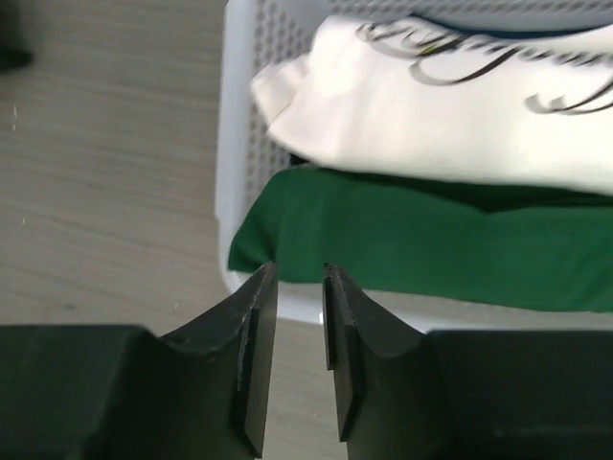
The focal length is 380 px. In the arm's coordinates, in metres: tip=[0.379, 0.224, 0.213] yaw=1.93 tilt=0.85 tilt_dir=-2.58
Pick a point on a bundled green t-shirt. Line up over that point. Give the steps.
Bundled green t-shirt: pixel (511, 246)
Spot straight below the gripper: (335, 251)
Gap right in the image ≈ 0.104 m
Gap up in the image ≈ 0.006 m
Image right, in the arm's axes = (cos(yaw), sin(yaw)) = (cos(1.93), sin(1.93)) = (-0.352, 0.936)
Image up, in the arm's axes = (-sin(yaw), cos(yaw)) = (-0.936, -0.352)
Move = gap right * image right + gap up * image up = 0.104 * (-0.352, 0.936) + 0.006 * (-0.936, -0.352) = (-0.042, 0.095) m
Goal = tip + move = (0.379, 0.224) + (-0.042, 0.095) = (0.337, 0.319) m
Distance to move = sqrt((-0.042)^2 + 0.095^2) = 0.104 m
Already lined up (within 0.02 m)? 0.104 >= 0.02, so no
